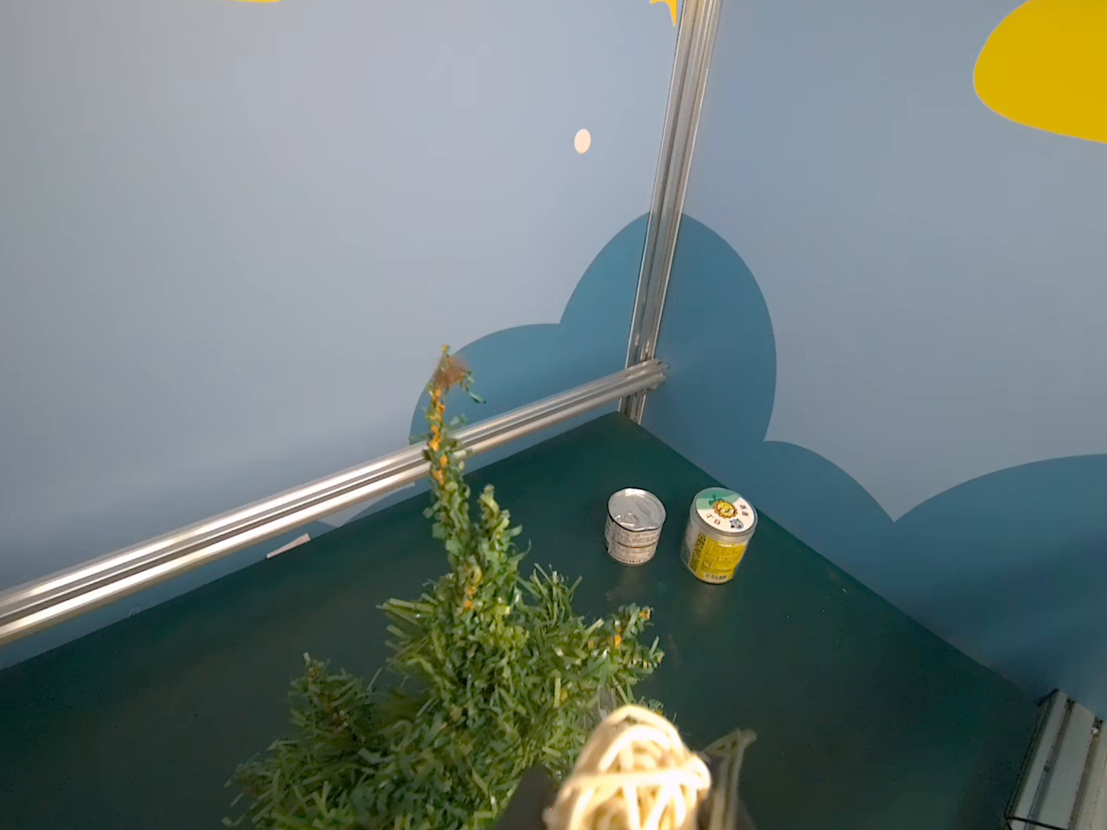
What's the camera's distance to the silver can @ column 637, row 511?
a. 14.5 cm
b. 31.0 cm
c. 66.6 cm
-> c
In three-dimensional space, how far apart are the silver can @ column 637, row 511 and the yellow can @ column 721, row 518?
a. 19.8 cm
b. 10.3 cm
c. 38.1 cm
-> b
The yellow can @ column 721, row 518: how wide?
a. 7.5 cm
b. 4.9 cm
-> a
